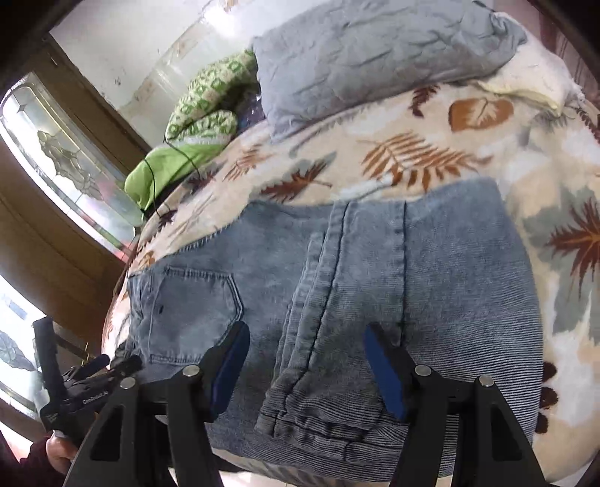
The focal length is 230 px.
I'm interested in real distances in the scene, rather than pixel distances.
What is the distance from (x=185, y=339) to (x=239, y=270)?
9.5 centimetres

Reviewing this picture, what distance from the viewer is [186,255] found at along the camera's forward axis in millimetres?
272

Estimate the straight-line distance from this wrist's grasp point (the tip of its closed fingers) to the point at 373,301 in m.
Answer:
0.044

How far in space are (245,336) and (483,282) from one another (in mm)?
132

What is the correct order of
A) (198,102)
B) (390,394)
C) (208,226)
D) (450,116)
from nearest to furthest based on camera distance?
(390,394)
(450,116)
(208,226)
(198,102)

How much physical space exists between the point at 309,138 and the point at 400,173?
9.97 inches

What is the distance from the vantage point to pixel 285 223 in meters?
0.234

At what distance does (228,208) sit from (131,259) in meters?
0.453

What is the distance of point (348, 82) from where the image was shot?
0.331 m

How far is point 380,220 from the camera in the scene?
16.0 centimetres

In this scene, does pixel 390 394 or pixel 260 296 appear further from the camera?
pixel 260 296

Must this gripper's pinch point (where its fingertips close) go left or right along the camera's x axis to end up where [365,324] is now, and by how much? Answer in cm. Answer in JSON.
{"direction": "right", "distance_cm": 3.5}

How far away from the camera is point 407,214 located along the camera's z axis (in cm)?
15.2

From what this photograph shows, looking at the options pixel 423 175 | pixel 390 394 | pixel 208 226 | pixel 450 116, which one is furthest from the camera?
pixel 208 226

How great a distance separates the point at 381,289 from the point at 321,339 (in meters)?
0.048

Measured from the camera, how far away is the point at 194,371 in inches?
2.84

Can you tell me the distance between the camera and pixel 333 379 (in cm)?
12.0

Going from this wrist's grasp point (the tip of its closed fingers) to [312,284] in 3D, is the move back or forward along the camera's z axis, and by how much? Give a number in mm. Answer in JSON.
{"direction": "forward", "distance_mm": 41}

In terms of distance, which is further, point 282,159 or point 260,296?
point 282,159

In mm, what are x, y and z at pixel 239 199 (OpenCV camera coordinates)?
(-111, -110, 370)

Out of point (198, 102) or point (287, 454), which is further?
point (198, 102)

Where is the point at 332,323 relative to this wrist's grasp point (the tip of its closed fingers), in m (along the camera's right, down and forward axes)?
(0.016, 0.000, 0.012)

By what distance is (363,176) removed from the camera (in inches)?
9.76

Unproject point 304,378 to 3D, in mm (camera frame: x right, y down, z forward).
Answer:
(0, 68, 125)

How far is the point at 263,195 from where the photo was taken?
0.338 metres

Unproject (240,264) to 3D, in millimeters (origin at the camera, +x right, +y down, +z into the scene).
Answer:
(-66, 0, 234)

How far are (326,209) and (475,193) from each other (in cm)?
14.0
